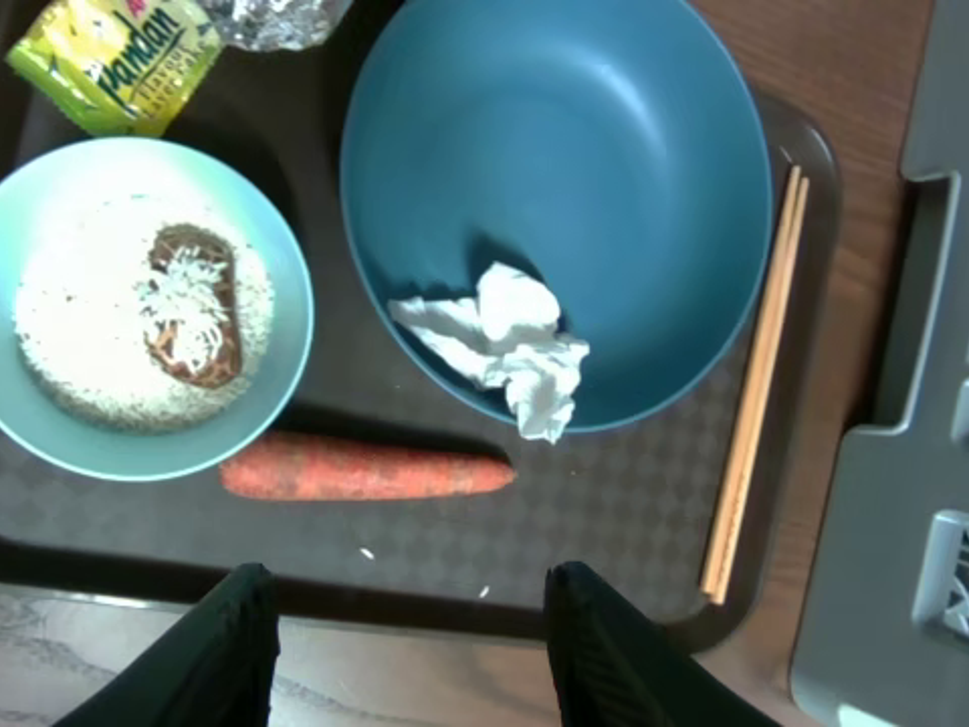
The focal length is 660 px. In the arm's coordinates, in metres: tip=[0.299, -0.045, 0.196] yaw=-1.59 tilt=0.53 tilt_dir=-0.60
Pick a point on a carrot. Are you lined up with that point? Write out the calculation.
Carrot: pixel (297, 467)
Where the gripper would land: (276, 438)
Offset right in the picture ≈ 0.008 m
Offset up in the picture ≈ -0.012 m
Picture right, in the arm's axes = (cos(yaw), sin(yaw)) = (cos(-1.59), sin(-1.59)) = (-0.019, -1.000)
Picture up, in the arm's axes = (-sin(yaw), cos(yaw)) = (1.000, -0.019)
Move = offset right * picture right + offset up * picture up = 0.008 * (-0.019, -1.000) + (-0.012) * (1.000, -0.019) = (-0.012, -0.008) m
Goal = tip + move = (0.299, -0.045) + (-0.012, -0.008) = (0.287, -0.053) m
Distance to move = sqrt((-0.012)^2 + (-0.008)^2) = 0.014 m
Lined up (within 0.02 m)? 0.014 < 0.02, so yes
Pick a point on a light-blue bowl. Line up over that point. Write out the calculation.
Light-blue bowl: pixel (122, 168)
Where the gripper would land: (276, 438)
Offset right in the picture ≈ -0.057 m
Offset up in the picture ≈ 0.102 m
Picture right, in the arm's axes = (cos(yaw), sin(yaw)) = (cos(-1.59), sin(-1.59)) = (-0.019, -1.000)
Picture up, in the arm's axes = (-sin(yaw), cos(yaw)) = (1.000, -0.019)
Move = offset right * picture right + offset up * picture up = -0.057 * (-0.019, -1.000) + 0.102 * (1.000, -0.019) = (0.103, 0.055) m
Goal = tip + move = (0.299, -0.045) + (0.103, 0.055) = (0.402, 0.010) m
Distance to move = sqrt(0.103^2 + 0.055^2) = 0.117 m
Lined up before moving (within 0.02 m)? 0.117 >= 0.02, so no
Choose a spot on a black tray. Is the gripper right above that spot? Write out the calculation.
Black tray: pixel (433, 564)
Where the gripper would land: (276, 438)
Offset right in the picture ≈ 0.076 m
Offset up in the picture ≈ -0.067 m
Picture right, in the arm's axes = (cos(yaw), sin(yaw)) = (cos(-1.59), sin(-1.59)) = (-0.019, -1.000)
Picture up, in the arm's axes = (-sin(yaw), cos(yaw)) = (1.000, -0.019)
Move = offset right * picture right + offset up * picture up = 0.076 * (-0.019, -1.000) + (-0.067) * (1.000, -0.019) = (-0.068, -0.075) m
Goal = tip + move = (0.299, -0.045) + (-0.068, -0.075) = (0.231, -0.120) m
Distance to move = sqrt((-0.068)^2 + (-0.075)^2) = 0.101 m
Lined up (within 0.02 m)? 0.101 >= 0.02, so no
